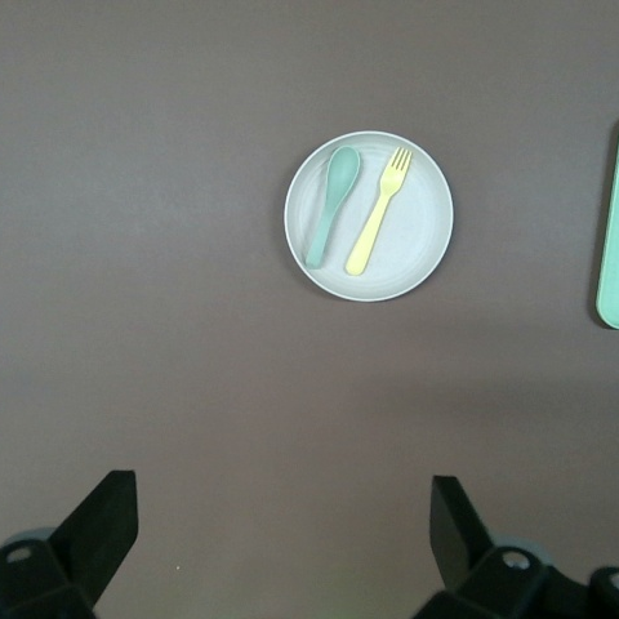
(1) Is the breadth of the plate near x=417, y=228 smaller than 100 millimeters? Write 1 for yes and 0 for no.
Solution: 0
